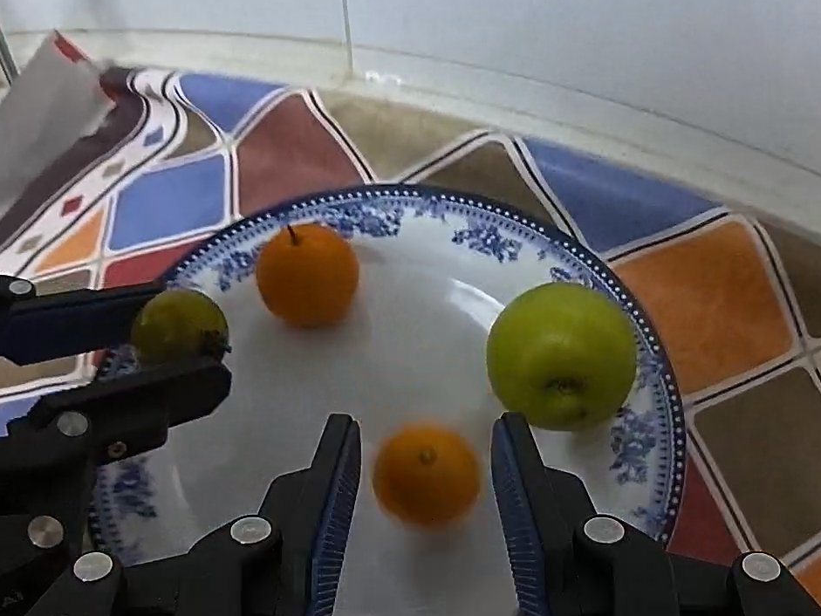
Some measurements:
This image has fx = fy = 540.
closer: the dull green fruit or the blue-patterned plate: the dull green fruit
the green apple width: 0.05 m
